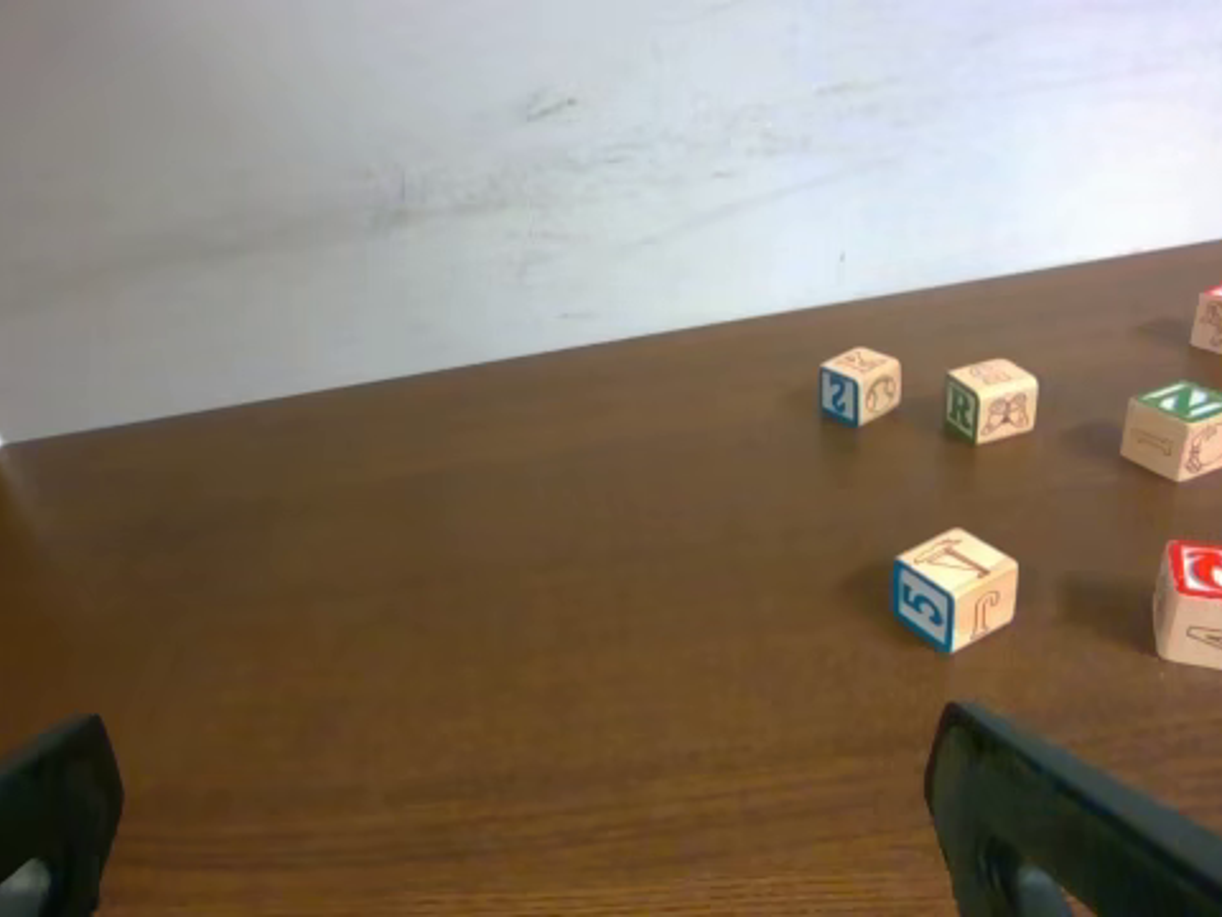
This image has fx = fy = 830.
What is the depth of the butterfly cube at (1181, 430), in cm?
37.1
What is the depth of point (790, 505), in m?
0.404
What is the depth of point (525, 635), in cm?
36.5
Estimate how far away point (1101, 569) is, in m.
0.326
